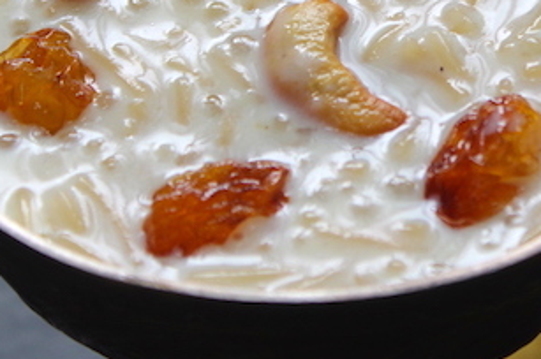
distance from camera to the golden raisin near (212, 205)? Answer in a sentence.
Its depth is about 27.9 centimeters.
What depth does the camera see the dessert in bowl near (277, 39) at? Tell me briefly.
Approximately 29.4 centimeters.
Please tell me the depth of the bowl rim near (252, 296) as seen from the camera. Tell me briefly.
Maybe 25.6 centimeters.
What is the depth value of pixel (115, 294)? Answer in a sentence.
It's 26.0 centimeters away.
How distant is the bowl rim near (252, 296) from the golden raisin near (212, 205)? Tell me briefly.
roughly 2.5 centimeters
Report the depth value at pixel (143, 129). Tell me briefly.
Approximately 29.1 centimeters.
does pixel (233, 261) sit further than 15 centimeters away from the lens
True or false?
True.
